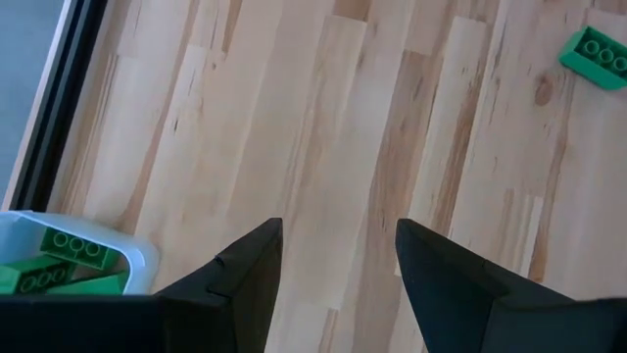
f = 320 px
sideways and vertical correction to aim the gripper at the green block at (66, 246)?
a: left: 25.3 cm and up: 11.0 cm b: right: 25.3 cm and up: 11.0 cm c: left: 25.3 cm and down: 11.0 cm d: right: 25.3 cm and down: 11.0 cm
c
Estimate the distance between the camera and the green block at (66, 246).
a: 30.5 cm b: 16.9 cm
a
